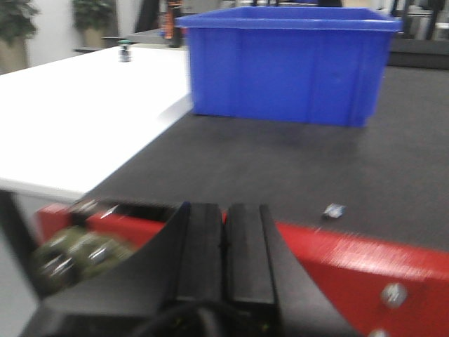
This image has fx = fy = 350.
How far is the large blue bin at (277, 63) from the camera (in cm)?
58.0
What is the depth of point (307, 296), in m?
0.076
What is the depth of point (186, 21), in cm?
59.8
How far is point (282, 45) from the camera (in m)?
0.562
